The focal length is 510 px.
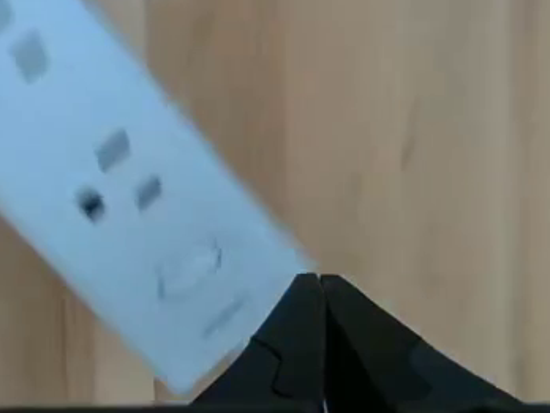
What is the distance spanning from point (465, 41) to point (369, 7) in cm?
4.4

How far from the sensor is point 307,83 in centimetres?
19.3

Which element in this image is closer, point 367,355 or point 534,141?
point 367,355

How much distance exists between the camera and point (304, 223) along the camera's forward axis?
19.3cm

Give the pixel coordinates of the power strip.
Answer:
(49,143)

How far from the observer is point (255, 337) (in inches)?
2.91

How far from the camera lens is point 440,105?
20.7cm

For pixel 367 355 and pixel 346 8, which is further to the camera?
pixel 346 8

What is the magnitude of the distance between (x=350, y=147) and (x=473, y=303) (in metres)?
0.08

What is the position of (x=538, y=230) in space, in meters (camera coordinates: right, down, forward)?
(0.113, 0.010, 0.218)

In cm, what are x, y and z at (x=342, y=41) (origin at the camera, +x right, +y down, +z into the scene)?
(2.6, -6.3, 19.7)

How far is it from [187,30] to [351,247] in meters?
0.10

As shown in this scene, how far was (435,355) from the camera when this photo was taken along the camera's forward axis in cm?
6.9

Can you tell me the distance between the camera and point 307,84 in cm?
19.3

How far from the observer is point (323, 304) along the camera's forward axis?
87 mm

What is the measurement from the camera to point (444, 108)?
20.7 centimetres

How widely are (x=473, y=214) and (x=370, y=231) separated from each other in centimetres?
4.6
